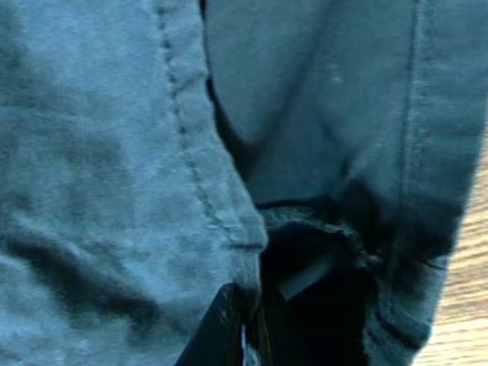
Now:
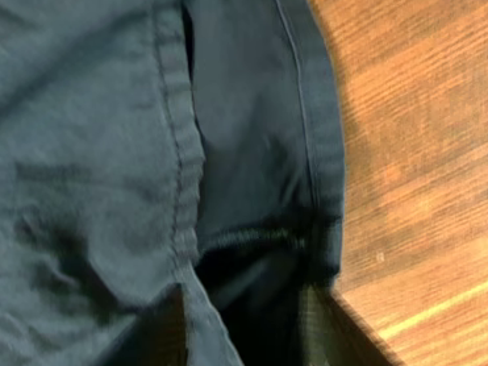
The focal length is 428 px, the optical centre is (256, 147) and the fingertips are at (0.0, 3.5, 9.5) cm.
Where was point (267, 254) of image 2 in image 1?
[324, 255]
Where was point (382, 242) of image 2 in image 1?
out of view
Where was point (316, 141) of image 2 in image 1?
[431, 87]
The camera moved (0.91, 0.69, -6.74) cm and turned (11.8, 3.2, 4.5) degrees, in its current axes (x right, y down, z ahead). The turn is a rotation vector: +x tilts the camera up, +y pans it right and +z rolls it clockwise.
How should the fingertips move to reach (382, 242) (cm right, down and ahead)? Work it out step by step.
Match in image 1: out of view, so can't triangulate
Depth ~ 16.2 cm
Right of the camera = (x - centre x) * depth / focal length = (382 - 256) * 16.2 / 428 = 4.8 cm
Down from the camera = (y - centre y) * depth / focal length = (242 - 147) * 16.2 / 428 = 3.6 cm
From the fingertips = (right, down, depth) - fingertips = (4.8, 3.6, 16.2) - (0.0, 3.5, 9.5) = (4.8, 0.1, 6.7) cm
Would the fingertips close on that exact spot? no
